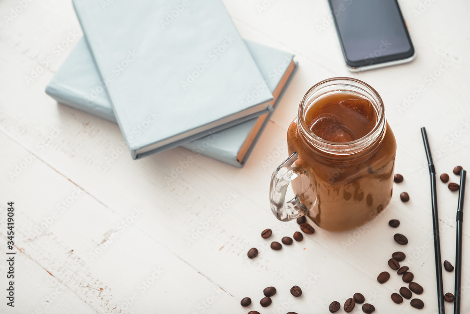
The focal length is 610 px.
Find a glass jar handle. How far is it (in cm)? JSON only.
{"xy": [281, 190], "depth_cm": 52.1}
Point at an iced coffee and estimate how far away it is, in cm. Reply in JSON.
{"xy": [339, 156], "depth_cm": 47.9}
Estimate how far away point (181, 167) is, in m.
0.637
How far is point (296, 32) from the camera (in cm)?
68.5
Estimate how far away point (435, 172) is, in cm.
59.7
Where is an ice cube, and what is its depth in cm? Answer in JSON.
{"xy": [331, 129], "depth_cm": 50.8}
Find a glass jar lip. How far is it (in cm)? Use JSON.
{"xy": [349, 144], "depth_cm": 46.4}
